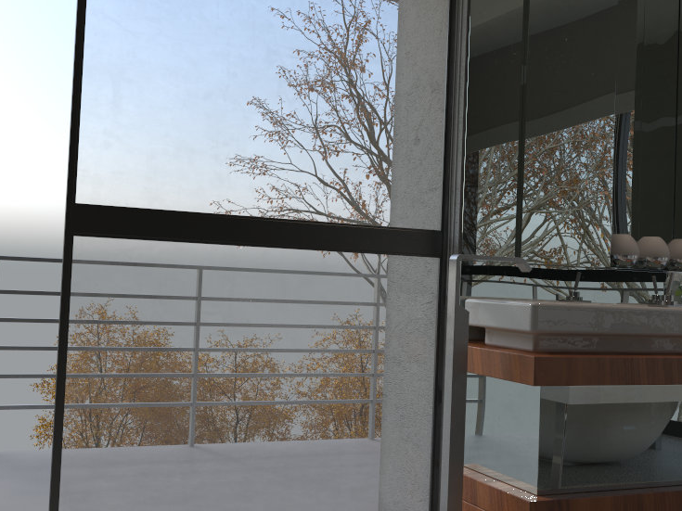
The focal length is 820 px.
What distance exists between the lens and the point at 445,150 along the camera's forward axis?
285 centimetres

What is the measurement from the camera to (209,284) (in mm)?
4741

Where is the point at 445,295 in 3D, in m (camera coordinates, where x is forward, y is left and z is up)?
(2.83, -0.36, -0.14)

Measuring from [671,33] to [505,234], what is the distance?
1334 millimetres

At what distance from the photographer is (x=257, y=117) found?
4921 millimetres

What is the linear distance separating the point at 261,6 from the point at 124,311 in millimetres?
2034

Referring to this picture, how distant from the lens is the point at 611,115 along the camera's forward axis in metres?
3.03

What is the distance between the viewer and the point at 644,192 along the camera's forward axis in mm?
3403

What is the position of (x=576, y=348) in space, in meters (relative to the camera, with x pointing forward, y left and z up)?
(2.52, -0.71, -0.28)

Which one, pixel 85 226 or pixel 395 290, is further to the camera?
pixel 395 290

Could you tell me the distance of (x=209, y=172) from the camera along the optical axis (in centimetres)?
484

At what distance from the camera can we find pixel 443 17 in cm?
739

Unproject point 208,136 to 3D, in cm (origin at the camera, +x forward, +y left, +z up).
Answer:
(481, 78, 70)

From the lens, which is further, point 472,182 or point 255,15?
point 255,15

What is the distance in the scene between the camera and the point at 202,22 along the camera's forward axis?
16.3 feet

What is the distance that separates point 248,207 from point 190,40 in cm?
107

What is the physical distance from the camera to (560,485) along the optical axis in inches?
94.8

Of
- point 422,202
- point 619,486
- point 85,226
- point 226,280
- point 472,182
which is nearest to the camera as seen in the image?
point 85,226

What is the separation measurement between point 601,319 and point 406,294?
450cm

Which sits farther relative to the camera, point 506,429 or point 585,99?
point 585,99

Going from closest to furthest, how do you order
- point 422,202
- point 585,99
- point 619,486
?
point 619,486
point 585,99
point 422,202

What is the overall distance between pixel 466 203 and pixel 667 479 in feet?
3.48

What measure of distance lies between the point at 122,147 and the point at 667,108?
9.87ft
